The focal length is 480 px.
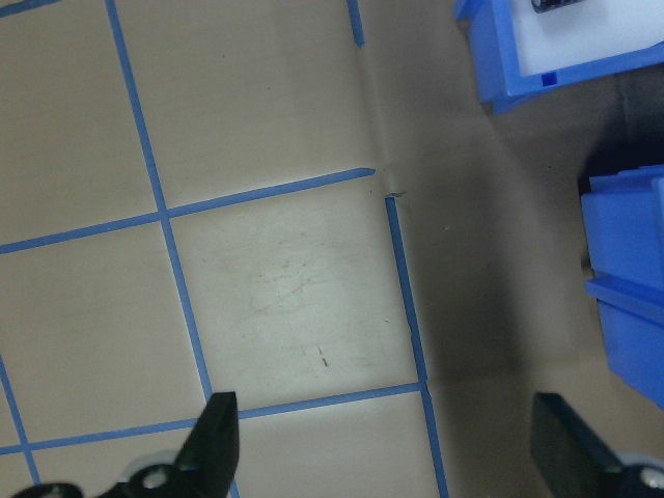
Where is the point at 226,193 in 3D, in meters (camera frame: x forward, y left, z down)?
(0.508, 0.116, -0.059)

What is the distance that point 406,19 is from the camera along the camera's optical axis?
1.533 ft

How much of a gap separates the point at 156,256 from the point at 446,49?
0.37 m

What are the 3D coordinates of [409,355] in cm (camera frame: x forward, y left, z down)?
(51.4, -7.8, 11.3)

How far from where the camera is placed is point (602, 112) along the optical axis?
463 millimetres

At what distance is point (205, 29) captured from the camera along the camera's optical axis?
1.594 feet

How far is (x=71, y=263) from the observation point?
0.54 m

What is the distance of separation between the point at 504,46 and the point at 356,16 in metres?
0.19

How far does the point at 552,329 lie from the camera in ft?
1.63

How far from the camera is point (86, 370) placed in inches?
21.74

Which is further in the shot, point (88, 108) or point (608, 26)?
point (88, 108)

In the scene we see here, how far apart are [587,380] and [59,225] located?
59.1cm

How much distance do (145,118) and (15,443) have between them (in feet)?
1.38

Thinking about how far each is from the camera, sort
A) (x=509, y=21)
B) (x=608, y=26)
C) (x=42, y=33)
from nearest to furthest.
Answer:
1. (x=509, y=21)
2. (x=608, y=26)
3. (x=42, y=33)

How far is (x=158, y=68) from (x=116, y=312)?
0.881ft

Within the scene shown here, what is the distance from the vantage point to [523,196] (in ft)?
1.57

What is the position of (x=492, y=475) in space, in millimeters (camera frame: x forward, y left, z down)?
(524, -170, 247)

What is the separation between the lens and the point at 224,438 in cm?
12.9

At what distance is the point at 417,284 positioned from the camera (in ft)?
1.65

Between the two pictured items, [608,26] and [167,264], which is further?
[167,264]

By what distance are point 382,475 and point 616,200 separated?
372 mm

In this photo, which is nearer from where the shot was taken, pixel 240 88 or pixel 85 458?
pixel 240 88

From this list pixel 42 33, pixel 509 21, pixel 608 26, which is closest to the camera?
pixel 509 21
